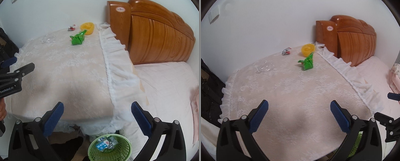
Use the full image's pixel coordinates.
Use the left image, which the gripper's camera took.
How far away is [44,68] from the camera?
0.287 meters

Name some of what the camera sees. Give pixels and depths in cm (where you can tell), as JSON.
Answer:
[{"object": "crumpled green wrapper", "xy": [78, 38], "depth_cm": 33.6}, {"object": "wooden headboard", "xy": [157, 32], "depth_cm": 42.3}, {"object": "pink-covered bed", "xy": [164, 91], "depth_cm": 54.3}, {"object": "green mesh basket", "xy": [109, 148]}, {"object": "white frill", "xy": [114, 66], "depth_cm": 26.8}]

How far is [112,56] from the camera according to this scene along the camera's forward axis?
0.979 feet

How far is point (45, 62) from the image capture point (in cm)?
30.5

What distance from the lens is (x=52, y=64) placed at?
295 mm

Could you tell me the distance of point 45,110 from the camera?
199mm

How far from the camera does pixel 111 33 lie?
15.37 inches

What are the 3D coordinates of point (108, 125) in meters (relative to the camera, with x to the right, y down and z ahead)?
(0.028, 0.134, 0.216)

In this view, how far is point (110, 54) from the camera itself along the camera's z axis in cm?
30.3

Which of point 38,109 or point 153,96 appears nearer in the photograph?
point 38,109

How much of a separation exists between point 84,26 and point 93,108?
0.412 metres

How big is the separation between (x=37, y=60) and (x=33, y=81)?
0.419ft

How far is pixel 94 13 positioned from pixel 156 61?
733 millimetres

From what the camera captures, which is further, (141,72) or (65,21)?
(141,72)

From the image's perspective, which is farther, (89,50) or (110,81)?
(89,50)

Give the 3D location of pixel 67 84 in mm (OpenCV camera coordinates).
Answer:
(-100, 11, 246)

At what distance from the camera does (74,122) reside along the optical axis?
0.202m

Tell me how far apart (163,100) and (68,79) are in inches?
27.59
